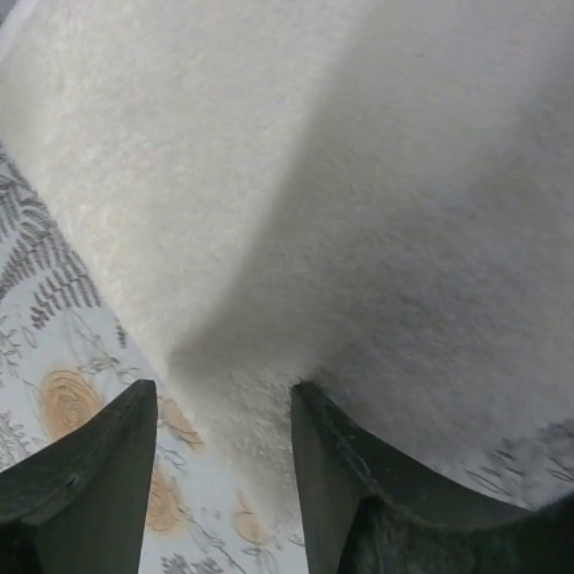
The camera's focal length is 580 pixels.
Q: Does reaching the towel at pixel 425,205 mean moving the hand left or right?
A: right
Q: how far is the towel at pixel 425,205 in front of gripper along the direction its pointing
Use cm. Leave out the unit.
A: 1.6
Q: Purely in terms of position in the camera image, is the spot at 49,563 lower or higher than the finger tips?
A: lower
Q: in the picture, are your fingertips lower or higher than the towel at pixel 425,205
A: lower
